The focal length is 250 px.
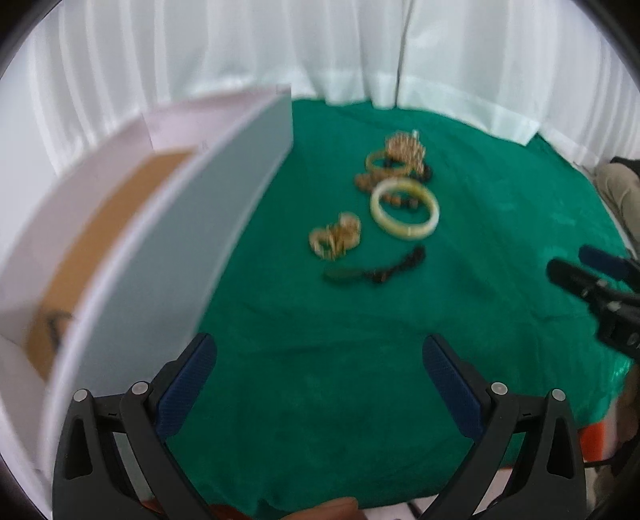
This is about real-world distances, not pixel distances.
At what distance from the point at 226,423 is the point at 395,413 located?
0.11 m

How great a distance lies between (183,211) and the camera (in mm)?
143

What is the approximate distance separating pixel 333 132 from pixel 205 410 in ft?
1.40

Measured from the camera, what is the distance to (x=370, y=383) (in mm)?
148

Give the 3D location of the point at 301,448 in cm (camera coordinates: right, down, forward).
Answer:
(-1.1, 11.2, 12.1)

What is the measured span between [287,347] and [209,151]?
0.15m

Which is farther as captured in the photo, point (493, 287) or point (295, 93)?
point (295, 93)

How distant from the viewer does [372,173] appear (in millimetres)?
286

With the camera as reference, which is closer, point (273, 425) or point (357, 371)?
point (273, 425)

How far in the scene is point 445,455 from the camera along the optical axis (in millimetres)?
111

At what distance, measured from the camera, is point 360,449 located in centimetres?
12.0

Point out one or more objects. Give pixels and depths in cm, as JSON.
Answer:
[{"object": "box", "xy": [180, 223], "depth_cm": 14.2}]

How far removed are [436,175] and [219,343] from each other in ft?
1.09

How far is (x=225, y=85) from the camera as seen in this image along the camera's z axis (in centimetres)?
47.5

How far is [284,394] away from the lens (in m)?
0.14

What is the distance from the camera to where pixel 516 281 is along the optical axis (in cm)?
19.6

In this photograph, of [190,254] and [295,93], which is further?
[295,93]

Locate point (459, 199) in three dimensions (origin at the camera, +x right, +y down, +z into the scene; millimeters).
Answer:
(181, -84, 273)
